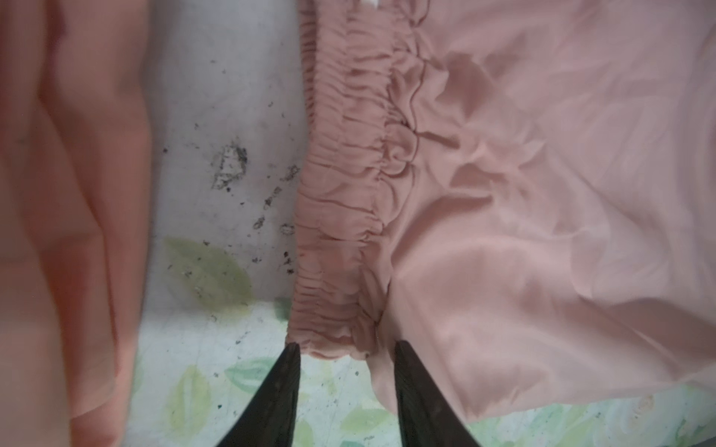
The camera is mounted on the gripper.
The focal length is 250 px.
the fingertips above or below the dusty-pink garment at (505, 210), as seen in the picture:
below
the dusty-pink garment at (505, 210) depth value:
124mm
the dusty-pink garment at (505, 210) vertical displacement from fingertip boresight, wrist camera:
34mm up
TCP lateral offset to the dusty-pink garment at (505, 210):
79mm right
